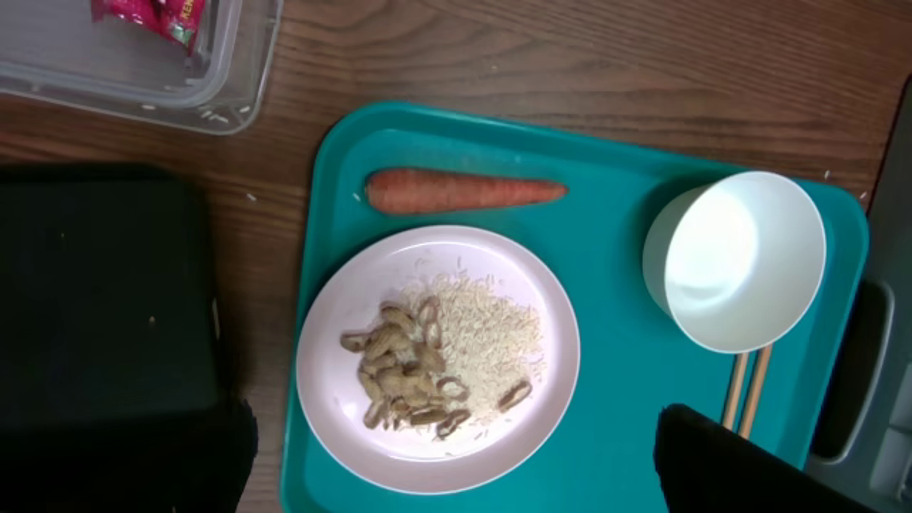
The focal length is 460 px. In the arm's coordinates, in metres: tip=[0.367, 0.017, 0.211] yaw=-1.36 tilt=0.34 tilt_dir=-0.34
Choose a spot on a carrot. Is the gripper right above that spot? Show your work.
Carrot: pixel (406, 191)
Spot straight below the gripper: (397, 258)
Offset right in the image ≈ 0.005 m
Offset up in the image ≈ 0.042 m
Image right, in the arm's axes = (cos(yaw), sin(yaw)) = (cos(-1.36), sin(-1.36)) = (0.209, -0.978)
Image up, in the arm's axes = (-sin(yaw), cos(yaw)) = (0.978, 0.209)
Move = offset right × image right + offset up × image up = 0.005 × (0.209, -0.978) + 0.042 × (0.978, 0.209) = (0.042, 0.004) m
Target = tip + move = (0.367, 0.017) + (0.042, 0.004) = (0.409, 0.021) m
Length of the move = √(0.042² + 0.004²) = 0.042 m
Lined up (within 0.02 m)? 0.042 ≥ 0.02, so no
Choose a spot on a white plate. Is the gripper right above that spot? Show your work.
White plate: pixel (409, 463)
Spot straight below the gripper: (397, 258)
Offset right in the image ≈ 0.006 m
Offset up in the image ≈ -0.148 m
Image right, in the arm's axes = (cos(yaw), sin(yaw)) = (cos(-1.36), sin(-1.36)) = (0.209, -0.978)
Image up, in the arm's axes = (-sin(yaw), cos(yaw)) = (0.978, 0.209)
Move = offset right × image right + offset up × image up = 0.006 × (0.209, -0.978) + (-0.148) × (0.978, 0.209) = (-0.143, -0.037) m
Target = tip + move = (0.367, 0.017) + (-0.143, -0.037) = (0.224, -0.020) m
Length of the move = √((-0.143)² + (-0.037)²) = 0.148 m
Lined up (within 0.02 m)? 0.148 ≥ 0.02, so no
